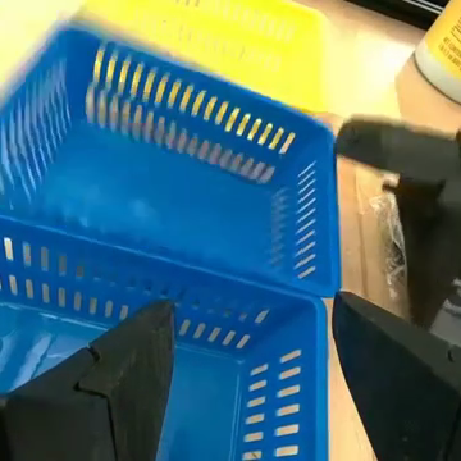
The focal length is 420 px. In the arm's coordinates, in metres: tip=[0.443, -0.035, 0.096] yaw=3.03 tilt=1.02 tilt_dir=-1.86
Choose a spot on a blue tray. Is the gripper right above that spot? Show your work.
Blue tray: at (204, 398)
Spot straight below the gripper: (178, 399)
Offset right in the image ≈ 0.011 m
Offset up in the image ≈ 0.001 m
Image right, in the arm's axes = (cos(yaw), sin(yaw)) = (cos(3.03), sin(3.03)) = (-0.994, 0.111)
Image up, in the arm's axes = (-sin(yaw), cos(yaw)) = (-0.111, -0.994)
Move = offset right × image right + offset up × image up = 0.011 × (-0.994, 0.111) + 0.001 × (-0.111, -0.994) = (-0.011, 0.000) m
New position = tip + move = (0.443, -0.035) + (-0.011, 0.000) = (0.432, -0.035) m
Length of the move = √((-0.011)² + 0.000²) = 0.011 m
Lined up (within 0.02 m)? 0.011 < 0.02, so yes
